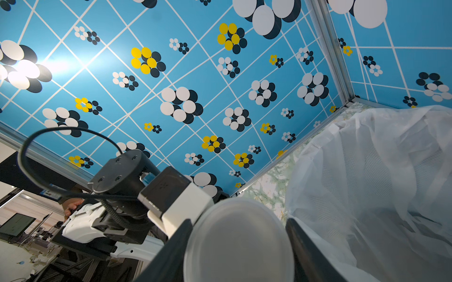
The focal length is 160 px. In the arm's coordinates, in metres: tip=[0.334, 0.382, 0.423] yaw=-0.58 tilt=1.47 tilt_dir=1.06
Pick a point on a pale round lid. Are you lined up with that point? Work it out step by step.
Pale round lid: at (238, 244)
Where the gripper would land if lowered vertically: (235, 227)
Error right in the picture ~ 0.007 m
Error up in the picture ~ -0.014 m
Picture right, in the arm's axes = (cos(yaw), sin(yaw)) = (cos(-0.58), sin(-0.58)) = (0.836, -0.548)
Picture up, in the arm's axes = (-sin(yaw), cos(yaw)) = (0.548, 0.836)
Move = error right * picture right + error up * picture up = 0.007 * (0.836, -0.548) + (-0.014) * (0.548, 0.836) = (-0.002, -0.016) m
Target = tip + move = (0.334, 0.382) + (-0.002, -0.016) = (0.332, 0.366) m
Length of the move = sqrt((-0.002)**2 + (-0.016)**2) = 0.016 m
Lined up (within 0.02 m)? 0.016 < 0.02, so yes
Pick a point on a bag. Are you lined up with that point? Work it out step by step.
Bag: at (366, 171)
Where the gripper would land if lowered vertically: (235, 227)
Error right in the picture ~ 0.137 m
Error up in the picture ~ 0.163 m
Picture right, in the arm's axes = (cos(yaw), sin(yaw)) = (cos(-0.58), sin(-0.58)) = (0.836, -0.548)
Picture up, in the arm's axes = (-sin(yaw), cos(yaw)) = (0.548, 0.836)
Move = error right * picture right + error up * picture up = 0.137 * (0.836, -0.548) + 0.163 * (0.548, 0.836) = (0.204, 0.061) m
Target = tip + move = (0.334, 0.382) + (0.204, 0.061) = (0.538, 0.443) m
Length of the move = sqrt(0.204**2 + 0.061**2) = 0.213 m
Lined up (within 0.02 m)? 0.213 >= 0.02, so no
